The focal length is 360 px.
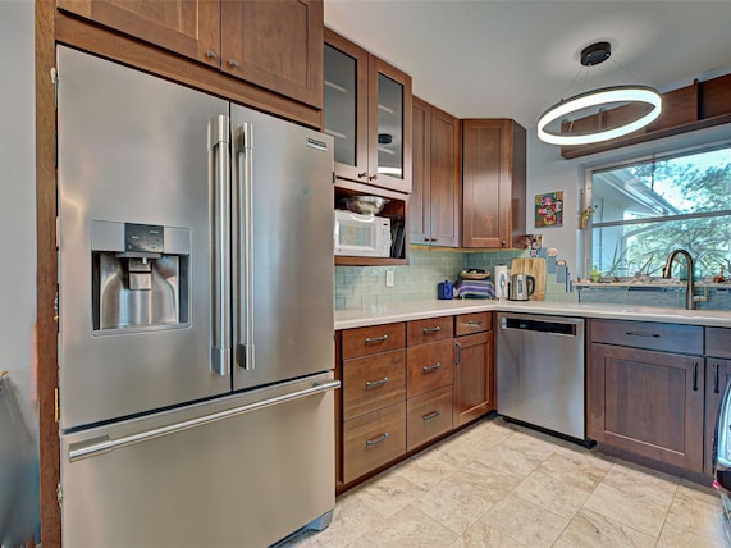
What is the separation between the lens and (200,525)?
48.8 inches

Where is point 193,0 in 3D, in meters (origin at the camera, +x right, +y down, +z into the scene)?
(-0.57, -0.91, 1.23)

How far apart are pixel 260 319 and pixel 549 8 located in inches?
77.4

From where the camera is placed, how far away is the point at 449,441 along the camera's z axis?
2421 millimetres

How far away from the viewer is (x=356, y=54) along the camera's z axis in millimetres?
2064

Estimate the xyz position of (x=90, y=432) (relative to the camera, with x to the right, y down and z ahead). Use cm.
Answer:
(-77, 44, 105)

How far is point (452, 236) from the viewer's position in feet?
9.52

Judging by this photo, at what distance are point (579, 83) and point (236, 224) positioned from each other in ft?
8.00

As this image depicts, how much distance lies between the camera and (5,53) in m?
1.45

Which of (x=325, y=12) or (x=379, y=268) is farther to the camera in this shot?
(x=379, y=268)

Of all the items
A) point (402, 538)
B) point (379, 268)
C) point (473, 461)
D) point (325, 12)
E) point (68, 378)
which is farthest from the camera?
point (379, 268)

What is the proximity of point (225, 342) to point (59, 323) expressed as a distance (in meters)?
0.43

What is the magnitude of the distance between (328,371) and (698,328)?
193 cm

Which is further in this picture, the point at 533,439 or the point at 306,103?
the point at 533,439

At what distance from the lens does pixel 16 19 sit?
4.79 ft

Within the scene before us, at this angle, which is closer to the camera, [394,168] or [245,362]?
[245,362]

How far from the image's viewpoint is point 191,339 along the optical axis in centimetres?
120

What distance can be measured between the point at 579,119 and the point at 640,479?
97.8 inches

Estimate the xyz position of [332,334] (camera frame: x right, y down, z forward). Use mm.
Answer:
(-141, 264, 1583)

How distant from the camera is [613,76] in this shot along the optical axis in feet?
7.44

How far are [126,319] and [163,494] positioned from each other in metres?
0.57

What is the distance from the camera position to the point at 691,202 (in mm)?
2429

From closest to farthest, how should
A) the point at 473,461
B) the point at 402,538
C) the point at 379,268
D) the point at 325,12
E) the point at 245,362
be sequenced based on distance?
the point at 245,362
the point at 402,538
the point at 325,12
the point at 473,461
the point at 379,268
